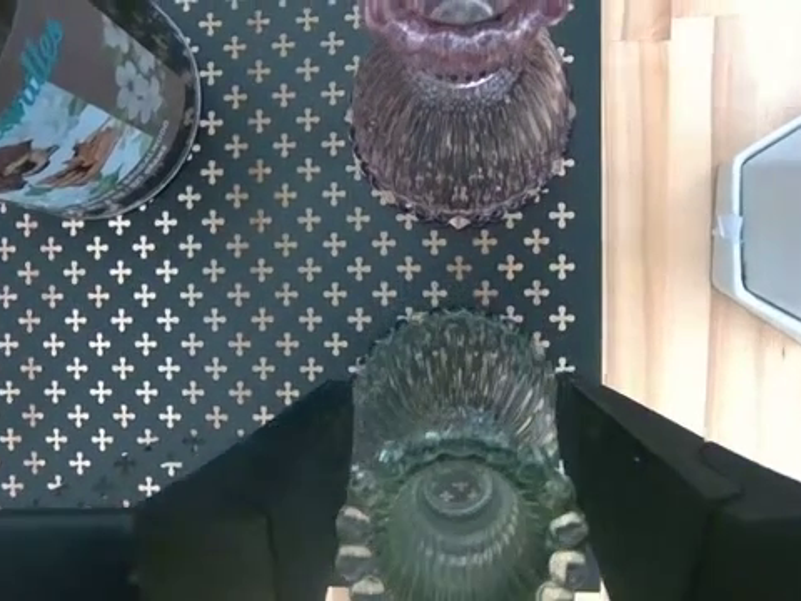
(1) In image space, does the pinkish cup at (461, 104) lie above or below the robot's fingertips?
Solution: Above.
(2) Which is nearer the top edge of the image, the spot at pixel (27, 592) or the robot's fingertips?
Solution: The robot's fingertips.
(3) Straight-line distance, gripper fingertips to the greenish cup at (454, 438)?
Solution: Around 2.2 cm.
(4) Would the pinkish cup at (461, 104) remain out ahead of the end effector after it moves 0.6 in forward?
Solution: Yes.
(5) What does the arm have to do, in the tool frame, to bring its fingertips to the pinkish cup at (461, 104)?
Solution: Right 0.1 cm; up 5.5 cm; forward 3.3 cm.
